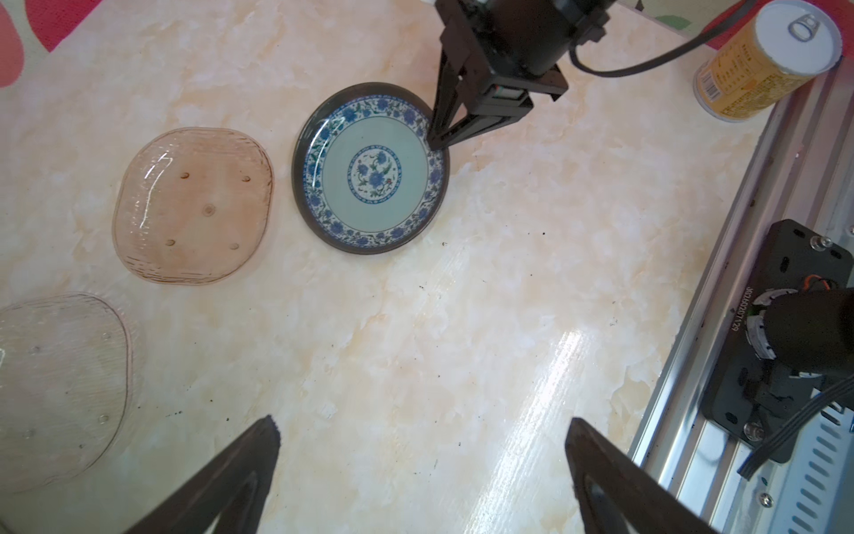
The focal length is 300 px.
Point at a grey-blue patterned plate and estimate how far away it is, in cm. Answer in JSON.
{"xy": [369, 176], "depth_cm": 30.0}
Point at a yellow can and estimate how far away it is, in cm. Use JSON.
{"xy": [743, 65], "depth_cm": 27.8}
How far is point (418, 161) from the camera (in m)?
0.300
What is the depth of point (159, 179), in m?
0.303
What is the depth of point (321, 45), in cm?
33.6
